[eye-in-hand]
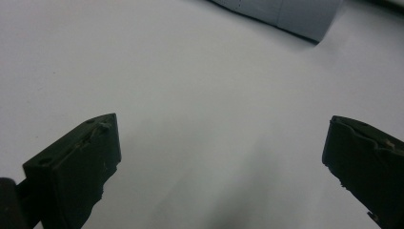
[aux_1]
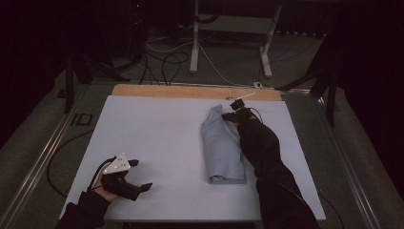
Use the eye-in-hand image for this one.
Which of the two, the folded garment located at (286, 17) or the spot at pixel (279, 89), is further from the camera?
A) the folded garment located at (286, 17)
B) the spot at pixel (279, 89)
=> A
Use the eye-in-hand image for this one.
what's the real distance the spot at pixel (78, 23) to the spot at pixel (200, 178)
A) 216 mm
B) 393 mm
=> A
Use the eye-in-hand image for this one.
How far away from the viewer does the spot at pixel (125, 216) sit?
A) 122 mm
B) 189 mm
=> A
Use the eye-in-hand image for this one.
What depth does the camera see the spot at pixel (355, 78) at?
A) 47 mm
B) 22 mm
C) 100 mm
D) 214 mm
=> D
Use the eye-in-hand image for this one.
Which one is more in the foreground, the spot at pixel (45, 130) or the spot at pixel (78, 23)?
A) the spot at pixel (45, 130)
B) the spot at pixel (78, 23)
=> A
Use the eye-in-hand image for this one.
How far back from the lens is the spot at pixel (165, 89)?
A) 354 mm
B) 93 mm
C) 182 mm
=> C
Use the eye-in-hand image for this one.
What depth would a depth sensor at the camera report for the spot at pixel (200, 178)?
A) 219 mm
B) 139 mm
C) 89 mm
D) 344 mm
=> B
